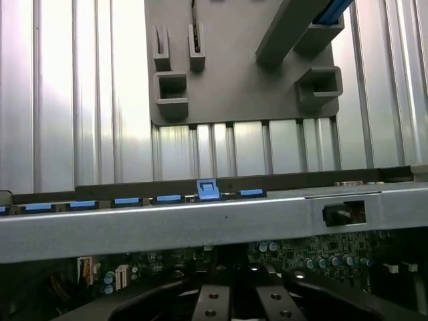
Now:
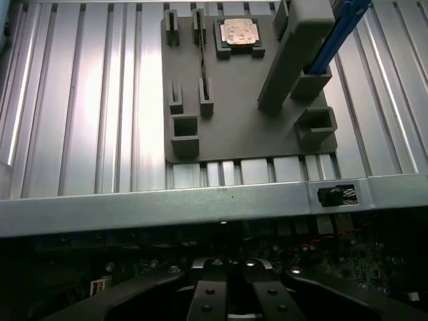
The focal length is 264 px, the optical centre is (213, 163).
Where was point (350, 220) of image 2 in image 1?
hidden
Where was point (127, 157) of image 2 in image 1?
[108, 116]
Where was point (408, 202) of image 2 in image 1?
[420, 220]
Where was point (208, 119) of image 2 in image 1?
[199, 74]
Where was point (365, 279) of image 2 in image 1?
[350, 251]
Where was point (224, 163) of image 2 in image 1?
[215, 125]
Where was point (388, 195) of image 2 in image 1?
[400, 213]
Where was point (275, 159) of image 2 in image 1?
[271, 122]
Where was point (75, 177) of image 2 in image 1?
[51, 140]
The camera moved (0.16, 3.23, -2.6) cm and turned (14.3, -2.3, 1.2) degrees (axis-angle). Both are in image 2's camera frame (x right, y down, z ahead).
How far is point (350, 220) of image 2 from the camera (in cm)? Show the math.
Match in image 1: hidden, so can't triangulate
Estimated depth ~ 24.9 cm
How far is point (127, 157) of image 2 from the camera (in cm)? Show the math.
Match in image 1: (108, 116)
Lens distortion: small
With the camera's turn undone = (108, 116) rotated by (-14.3, 2.3, -1.2) degrees = (121, 185)
Disparity in y = 185 - 157 = 28 px
Pixels from centre = 185 - 163 = 22 px
Depth = (focal length * move down - pixels from centre * move ahead) / disparity = (264 * 3.23 - 22 * (-2.6)) / 28 = (852.72 - (-57.2)) / 28 = 909.92 / 28 = 32.5 cm
